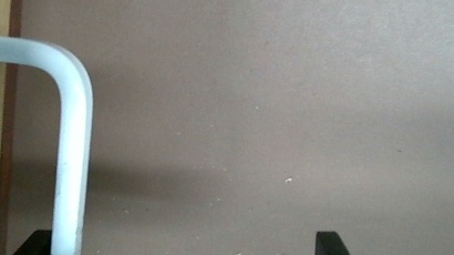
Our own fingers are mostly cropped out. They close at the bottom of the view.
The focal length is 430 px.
[request] In which direction and by how much should the end effector translate sideways to align with the white handle?
(A) 3.5 cm to the right
(B) 3.5 cm to the left
[reply] (B)
[request] Up or down in the image to point at the white handle?
(A) down
(B) up
[reply] (B)
